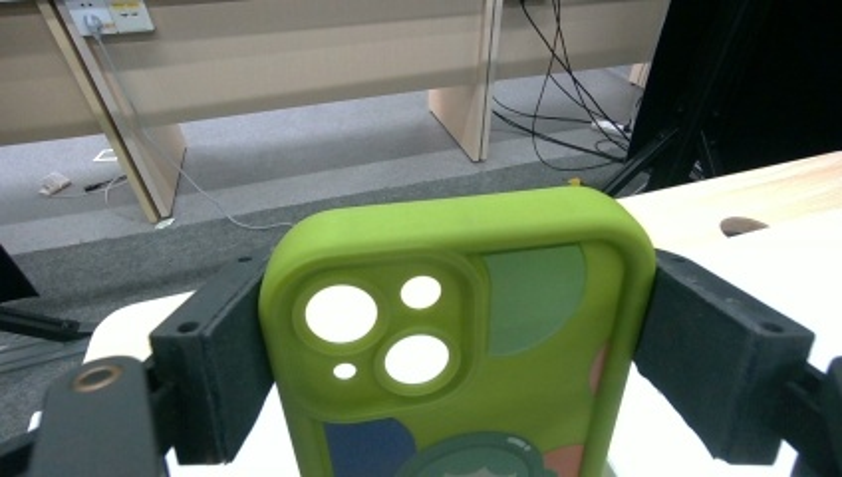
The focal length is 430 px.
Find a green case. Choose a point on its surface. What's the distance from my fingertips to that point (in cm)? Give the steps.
Where the fingertips would meet: at (457, 268), depth ≈ 11.4 cm
Green case: at (453, 307), depth ≈ 7.2 cm
Forward = object depth - fingertip depth = 7.2 - 11.4 = -4.2 cm
Right of the fingertips ≈ -0.4 cm
Down from the fingertips ≈ 0.4 cm
Distance = √(forward² + right² + down²) = √((-4.2)² + (-0.4)² + 0.4²) = 4.2 cm
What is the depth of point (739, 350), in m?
0.06
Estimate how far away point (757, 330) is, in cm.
6.1
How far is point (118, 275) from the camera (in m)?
1.35
